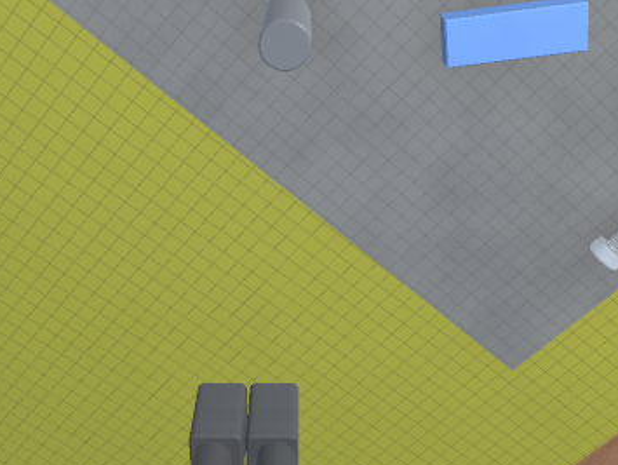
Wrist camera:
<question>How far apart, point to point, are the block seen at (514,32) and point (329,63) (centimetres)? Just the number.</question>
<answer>10.8</answer>
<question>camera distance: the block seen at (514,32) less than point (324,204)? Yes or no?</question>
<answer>Yes.</answer>
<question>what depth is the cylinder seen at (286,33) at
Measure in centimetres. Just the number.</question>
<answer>37.8</answer>
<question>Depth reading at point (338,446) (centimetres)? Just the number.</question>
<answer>60.5</answer>
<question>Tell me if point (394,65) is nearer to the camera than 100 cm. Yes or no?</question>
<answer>Yes.</answer>
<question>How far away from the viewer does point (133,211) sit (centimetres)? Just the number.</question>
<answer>50.1</answer>
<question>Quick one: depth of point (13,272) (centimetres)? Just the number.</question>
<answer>52.4</answer>
